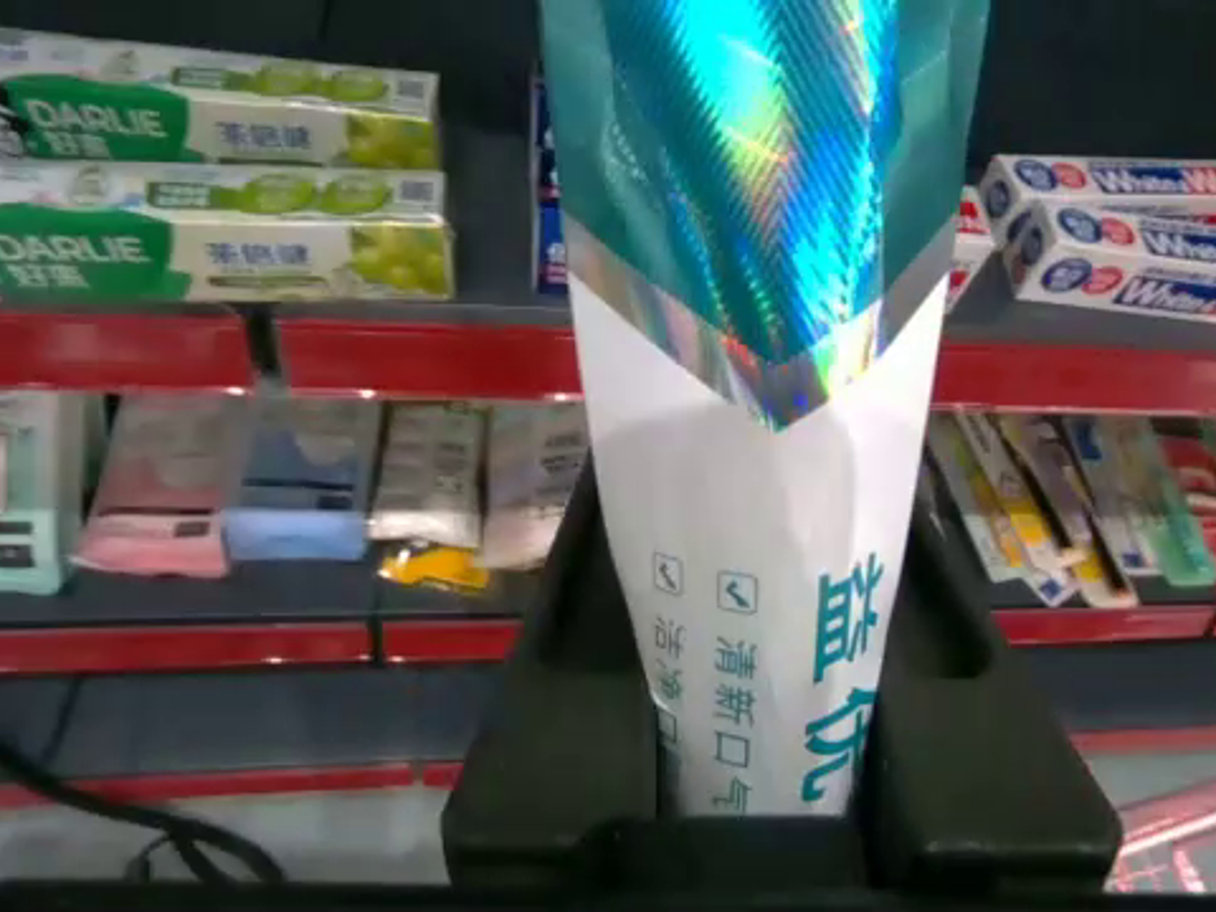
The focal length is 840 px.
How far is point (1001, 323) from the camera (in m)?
0.453
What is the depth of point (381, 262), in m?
0.379
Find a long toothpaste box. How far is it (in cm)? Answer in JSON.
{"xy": [3, 229], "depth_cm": 34.0}
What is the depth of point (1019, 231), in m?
0.459
